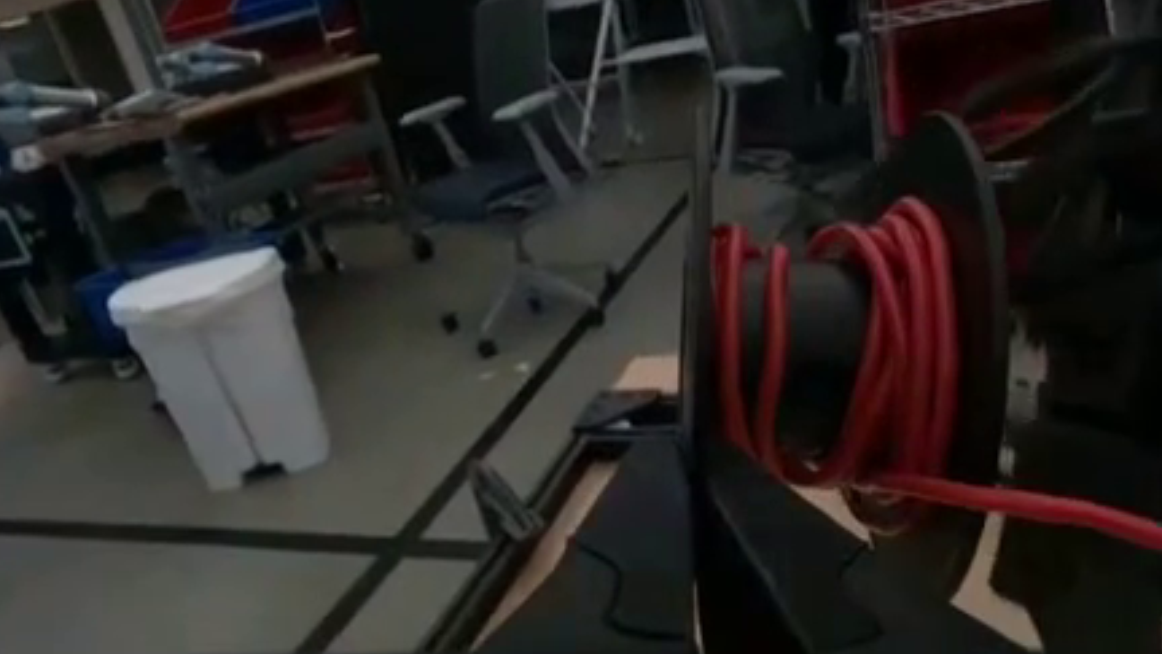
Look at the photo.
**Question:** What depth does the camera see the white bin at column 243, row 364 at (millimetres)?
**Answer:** Approx. 2341 millimetres.

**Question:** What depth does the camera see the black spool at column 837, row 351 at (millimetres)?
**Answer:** Approx. 125 millimetres.

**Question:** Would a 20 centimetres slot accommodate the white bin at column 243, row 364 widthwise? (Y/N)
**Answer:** N.

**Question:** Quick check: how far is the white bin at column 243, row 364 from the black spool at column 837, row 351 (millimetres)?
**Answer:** Approx. 2457 millimetres.

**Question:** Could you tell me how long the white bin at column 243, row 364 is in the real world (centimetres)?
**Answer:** Approx. 62.4 centimetres.

